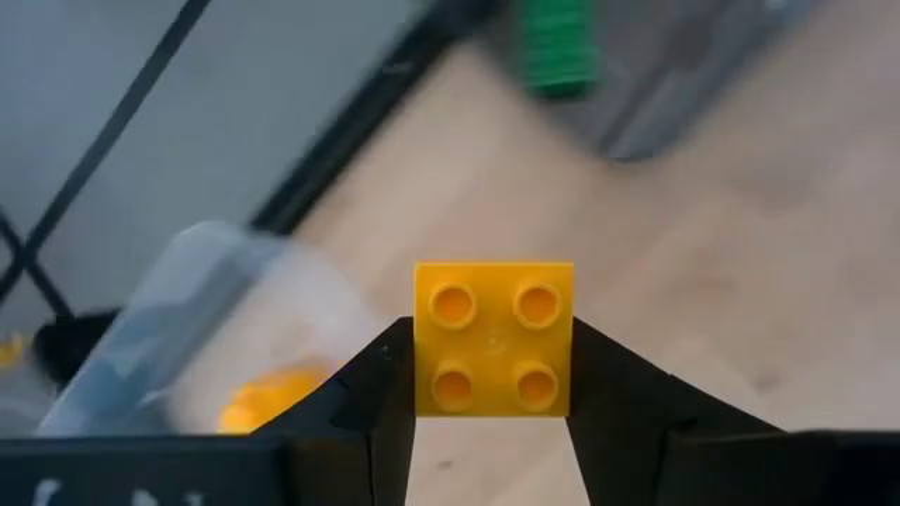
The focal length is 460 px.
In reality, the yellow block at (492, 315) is 30 mm wide.
